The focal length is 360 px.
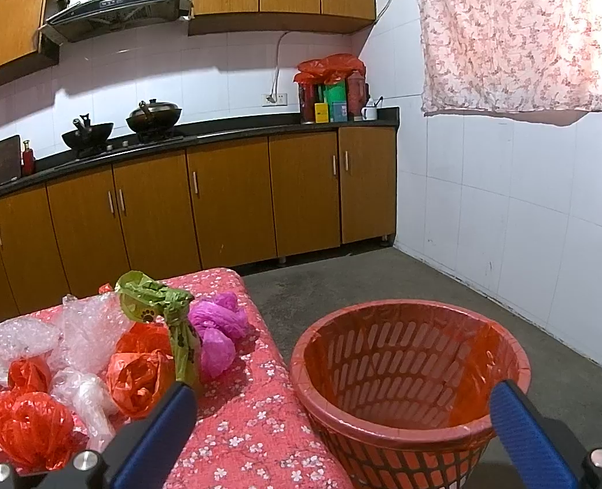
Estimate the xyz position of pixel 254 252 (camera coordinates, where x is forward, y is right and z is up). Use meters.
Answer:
(1.915, -0.252, -0.041)

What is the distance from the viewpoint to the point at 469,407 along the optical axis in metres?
0.43

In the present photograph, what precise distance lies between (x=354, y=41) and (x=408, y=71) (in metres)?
0.71

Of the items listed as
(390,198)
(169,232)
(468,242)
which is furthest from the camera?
(390,198)

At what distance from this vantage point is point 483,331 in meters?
0.42

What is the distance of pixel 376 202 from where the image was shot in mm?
2053

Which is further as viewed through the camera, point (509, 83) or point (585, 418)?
point (509, 83)

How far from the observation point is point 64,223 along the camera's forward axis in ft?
4.96

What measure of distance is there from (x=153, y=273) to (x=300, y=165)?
952 millimetres

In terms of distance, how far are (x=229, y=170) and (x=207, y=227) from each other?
30.7 cm

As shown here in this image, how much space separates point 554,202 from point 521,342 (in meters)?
0.54

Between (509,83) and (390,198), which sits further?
(390,198)

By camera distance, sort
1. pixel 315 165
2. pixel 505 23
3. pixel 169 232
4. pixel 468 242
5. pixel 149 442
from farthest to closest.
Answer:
pixel 315 165 → pixel 169 232 → pixel 468 242 → pixel 505 23 → pixel 149 442

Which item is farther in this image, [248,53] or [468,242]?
[248,53]

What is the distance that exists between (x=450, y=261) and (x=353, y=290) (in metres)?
0.52

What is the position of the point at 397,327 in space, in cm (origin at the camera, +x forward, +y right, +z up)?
(50.9, 14.5, -12.3)

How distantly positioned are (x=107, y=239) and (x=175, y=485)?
1655 mm

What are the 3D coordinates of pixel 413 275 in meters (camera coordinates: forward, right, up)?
(1.782, 0.581, -0.154)

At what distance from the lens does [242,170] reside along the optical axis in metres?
1.77

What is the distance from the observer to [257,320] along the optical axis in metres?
0.50

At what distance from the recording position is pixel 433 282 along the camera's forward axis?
167.8cm

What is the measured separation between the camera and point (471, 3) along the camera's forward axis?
1167mm

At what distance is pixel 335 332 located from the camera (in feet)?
1.57
